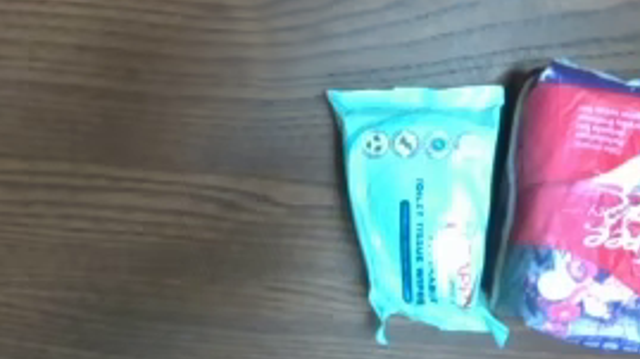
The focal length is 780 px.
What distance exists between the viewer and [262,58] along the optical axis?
399 mm

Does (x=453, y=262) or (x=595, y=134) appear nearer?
(x=595, y=134)

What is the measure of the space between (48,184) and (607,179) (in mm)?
275

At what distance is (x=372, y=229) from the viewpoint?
1.243ft

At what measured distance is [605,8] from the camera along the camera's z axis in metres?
0.40

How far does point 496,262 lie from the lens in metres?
0.38

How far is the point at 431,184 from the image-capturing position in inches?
14.75

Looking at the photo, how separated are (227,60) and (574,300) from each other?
0.674 ft

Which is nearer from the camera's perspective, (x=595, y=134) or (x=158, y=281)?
(x=595, y=134)

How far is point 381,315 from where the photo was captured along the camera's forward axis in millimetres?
382

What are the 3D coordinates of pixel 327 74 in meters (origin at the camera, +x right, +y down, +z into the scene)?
(0.004, -0.055, 0.401)

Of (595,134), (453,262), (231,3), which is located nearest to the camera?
(595,134)

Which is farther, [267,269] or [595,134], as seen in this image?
[267,269]

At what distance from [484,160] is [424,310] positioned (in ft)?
0.25

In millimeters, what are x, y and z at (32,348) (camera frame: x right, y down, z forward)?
(-148, 86, 409)

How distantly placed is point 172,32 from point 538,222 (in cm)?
20.5

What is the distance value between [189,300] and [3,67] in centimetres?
15.3

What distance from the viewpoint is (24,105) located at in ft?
1.31

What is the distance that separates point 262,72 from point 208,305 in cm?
12.4

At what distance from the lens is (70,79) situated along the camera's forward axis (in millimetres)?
397

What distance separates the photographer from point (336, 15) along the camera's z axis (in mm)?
398

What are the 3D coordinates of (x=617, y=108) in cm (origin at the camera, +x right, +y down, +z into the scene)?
(13.6, -3.3, 35.0)

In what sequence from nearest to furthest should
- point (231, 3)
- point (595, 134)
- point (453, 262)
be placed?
point (595, 134) < point (453, 262) < point (231, 3)
